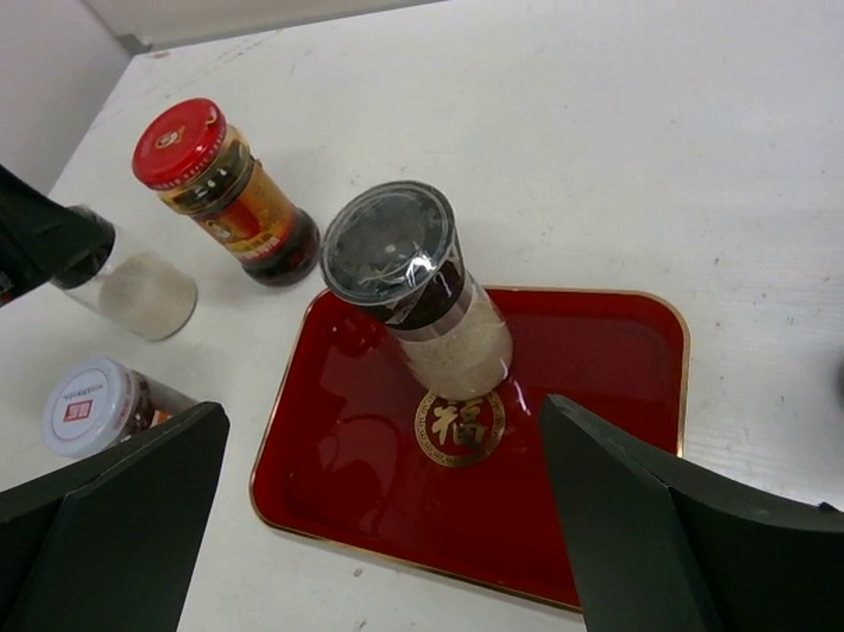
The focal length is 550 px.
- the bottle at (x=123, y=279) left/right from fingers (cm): left 19.6
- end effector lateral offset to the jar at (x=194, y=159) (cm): left 11.2
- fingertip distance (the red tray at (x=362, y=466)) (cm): 19.9
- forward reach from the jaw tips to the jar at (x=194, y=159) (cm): 20.2
